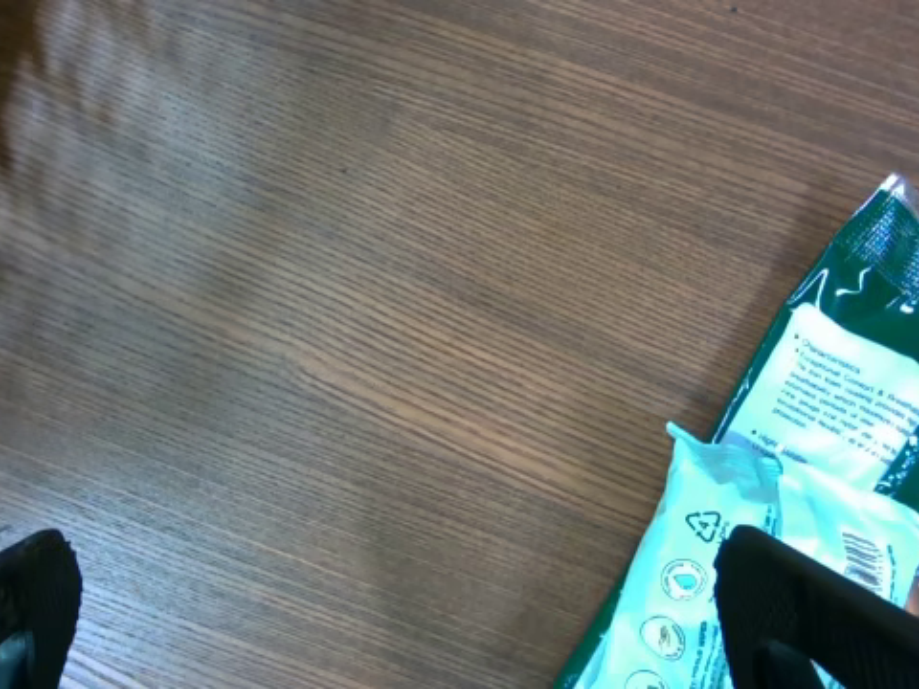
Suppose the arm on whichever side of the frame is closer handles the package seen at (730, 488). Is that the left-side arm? no
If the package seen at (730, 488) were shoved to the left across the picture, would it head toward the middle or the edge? the middle
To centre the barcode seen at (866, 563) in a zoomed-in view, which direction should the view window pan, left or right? right
